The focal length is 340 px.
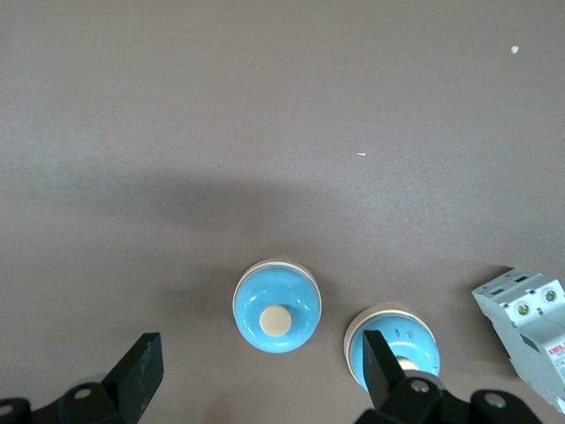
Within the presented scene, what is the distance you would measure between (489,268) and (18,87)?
374 millimetres

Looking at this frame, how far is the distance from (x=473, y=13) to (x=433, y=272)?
185 mm

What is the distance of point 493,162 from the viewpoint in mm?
241

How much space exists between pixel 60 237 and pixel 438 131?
0.958ft

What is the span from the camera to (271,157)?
249 millimetres

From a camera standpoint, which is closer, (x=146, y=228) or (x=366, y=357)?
(x=366, y=357)

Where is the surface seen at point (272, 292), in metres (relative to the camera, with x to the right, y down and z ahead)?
(-0.008, 0.050, 0.217)

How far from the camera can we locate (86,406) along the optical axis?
0.097 meters

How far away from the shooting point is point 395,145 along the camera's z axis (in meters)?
0.245

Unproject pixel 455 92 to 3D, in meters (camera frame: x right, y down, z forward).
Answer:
(0.121, -0.086, 0.241)

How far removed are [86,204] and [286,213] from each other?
0.152 metres

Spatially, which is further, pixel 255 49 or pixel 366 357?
pixel 255 49

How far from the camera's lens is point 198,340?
0.844 feet

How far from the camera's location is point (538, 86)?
0.238 metres

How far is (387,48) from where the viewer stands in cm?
24.2

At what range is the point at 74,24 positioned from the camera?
253mm

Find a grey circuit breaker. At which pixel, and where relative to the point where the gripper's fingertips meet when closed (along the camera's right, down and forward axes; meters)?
[525,336], offset (0.151, 0.012, 0.033)
